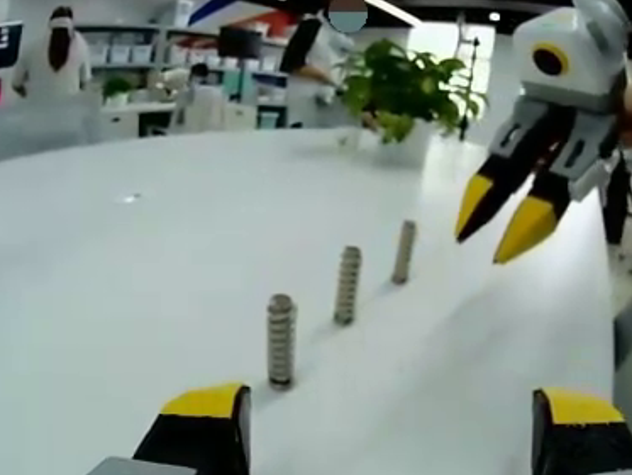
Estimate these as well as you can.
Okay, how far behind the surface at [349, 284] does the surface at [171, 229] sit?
0.5 ft

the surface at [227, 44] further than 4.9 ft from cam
yep

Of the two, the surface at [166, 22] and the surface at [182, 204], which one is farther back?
the surface at [166, 22]

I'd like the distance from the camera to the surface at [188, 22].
13.2 ft

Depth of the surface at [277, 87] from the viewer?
14.9 ft

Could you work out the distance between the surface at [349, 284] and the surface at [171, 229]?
0.8 ft

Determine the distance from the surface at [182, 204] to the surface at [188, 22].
15.7 ft

